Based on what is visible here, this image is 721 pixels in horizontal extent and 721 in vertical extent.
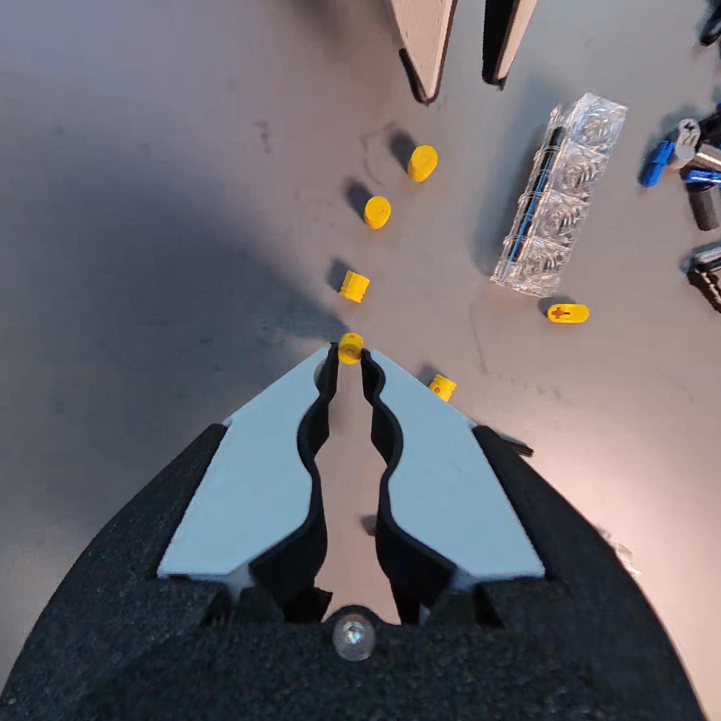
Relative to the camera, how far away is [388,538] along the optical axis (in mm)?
69

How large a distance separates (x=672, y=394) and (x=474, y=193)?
12.8 centimetres

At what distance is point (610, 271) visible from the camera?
167 millimetres

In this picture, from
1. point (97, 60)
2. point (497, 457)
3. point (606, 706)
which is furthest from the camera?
point (97, 60)

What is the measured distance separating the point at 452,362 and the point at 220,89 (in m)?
0.137

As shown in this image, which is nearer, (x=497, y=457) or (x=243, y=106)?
(x=497, y=457)

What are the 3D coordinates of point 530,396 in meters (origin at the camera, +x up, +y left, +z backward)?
(-0.017, -0.076, -0.172)

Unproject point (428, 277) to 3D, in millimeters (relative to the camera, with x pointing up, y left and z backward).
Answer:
(33, -28, -162)

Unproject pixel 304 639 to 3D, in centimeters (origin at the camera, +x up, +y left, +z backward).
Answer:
(-3.8, 0.8, -4.8)

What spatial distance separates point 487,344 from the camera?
0.167 metres

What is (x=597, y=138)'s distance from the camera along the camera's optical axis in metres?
0.143

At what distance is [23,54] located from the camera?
0.468 ft

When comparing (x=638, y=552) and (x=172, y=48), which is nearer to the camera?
(x=172, y=48)

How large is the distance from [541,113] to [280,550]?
179 mm

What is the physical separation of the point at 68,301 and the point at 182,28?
10.8 centimetres

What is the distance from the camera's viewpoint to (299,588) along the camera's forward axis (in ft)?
0.233

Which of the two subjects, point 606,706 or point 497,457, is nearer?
point 606,706

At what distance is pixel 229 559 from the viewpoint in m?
0.062

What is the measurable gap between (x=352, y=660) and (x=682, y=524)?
212 millimetres

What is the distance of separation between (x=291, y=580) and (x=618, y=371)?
0.169 metres

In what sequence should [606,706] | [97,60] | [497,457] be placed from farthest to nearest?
1. [97,60]
2. [497,457]
3. [606,706]

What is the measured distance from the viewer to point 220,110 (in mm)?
150

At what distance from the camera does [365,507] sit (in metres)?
0.173
